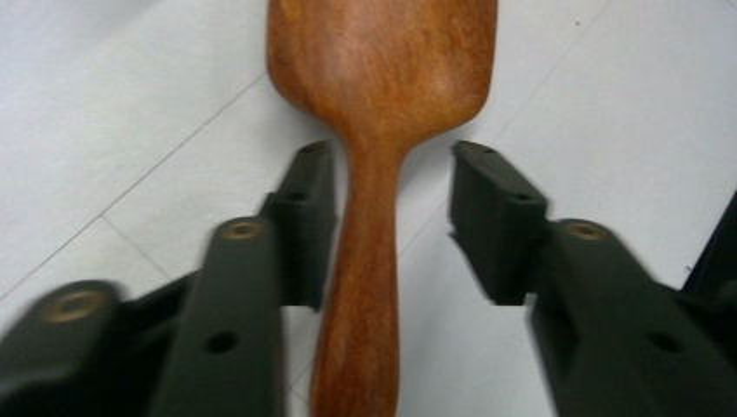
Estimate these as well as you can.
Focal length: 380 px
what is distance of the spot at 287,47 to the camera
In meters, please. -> 0.12 m.
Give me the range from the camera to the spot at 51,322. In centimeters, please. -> 6 cm.
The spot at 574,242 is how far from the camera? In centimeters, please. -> 8 cm.
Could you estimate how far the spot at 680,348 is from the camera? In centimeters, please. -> 5 cm.
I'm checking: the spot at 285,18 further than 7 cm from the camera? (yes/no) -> Yes.
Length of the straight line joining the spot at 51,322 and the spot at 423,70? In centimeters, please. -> 11 cm.
